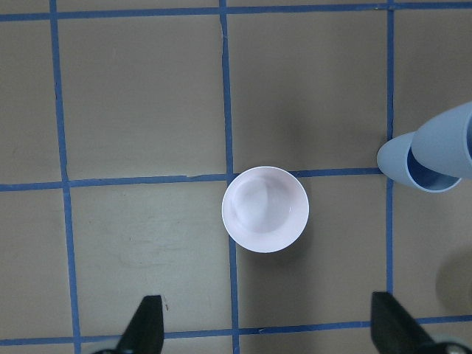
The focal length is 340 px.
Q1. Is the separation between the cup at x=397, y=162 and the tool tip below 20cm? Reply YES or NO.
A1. NO.

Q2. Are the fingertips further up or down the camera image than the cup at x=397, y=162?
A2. Down.

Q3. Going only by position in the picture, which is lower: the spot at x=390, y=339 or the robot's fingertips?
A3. The spot at x=390, y=339.

